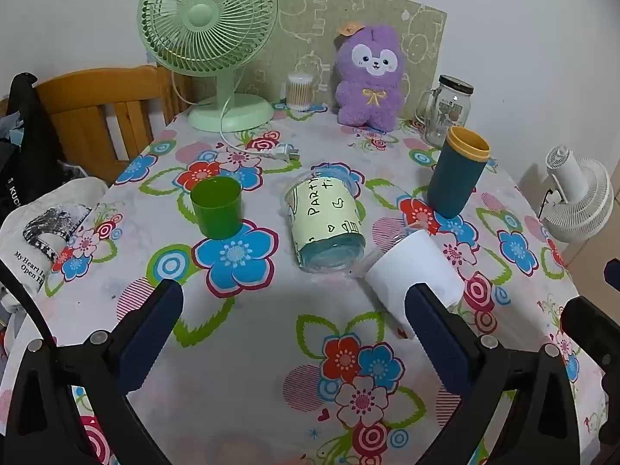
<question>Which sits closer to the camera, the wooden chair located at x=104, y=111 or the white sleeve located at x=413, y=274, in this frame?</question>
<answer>the white sleeve</answer>
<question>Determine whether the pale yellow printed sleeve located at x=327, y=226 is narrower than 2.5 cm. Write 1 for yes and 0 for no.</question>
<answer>0</answer>
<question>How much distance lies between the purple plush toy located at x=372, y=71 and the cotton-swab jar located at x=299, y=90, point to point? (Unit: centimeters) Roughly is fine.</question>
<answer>16 cm</answer>
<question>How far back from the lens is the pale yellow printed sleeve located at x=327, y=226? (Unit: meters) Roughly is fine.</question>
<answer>0.21 m</answer>
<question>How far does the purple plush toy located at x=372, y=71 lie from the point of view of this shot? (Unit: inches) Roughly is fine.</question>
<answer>17 in</answer>
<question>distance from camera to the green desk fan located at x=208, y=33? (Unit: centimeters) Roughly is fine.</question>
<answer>31 cm</answer>
